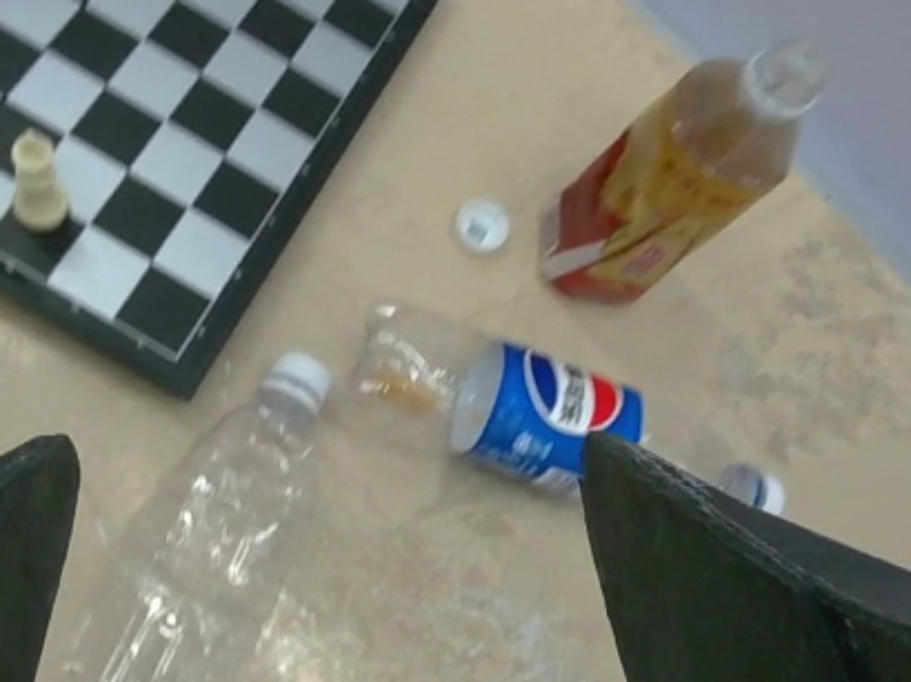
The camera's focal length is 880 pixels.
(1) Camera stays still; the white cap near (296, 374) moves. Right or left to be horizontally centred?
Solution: Right
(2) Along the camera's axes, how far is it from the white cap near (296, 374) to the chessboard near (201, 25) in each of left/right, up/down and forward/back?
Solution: 5.5 cm left / 18.8 cm up / 5.8 cm forward
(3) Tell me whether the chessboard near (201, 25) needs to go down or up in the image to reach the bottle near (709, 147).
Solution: Down
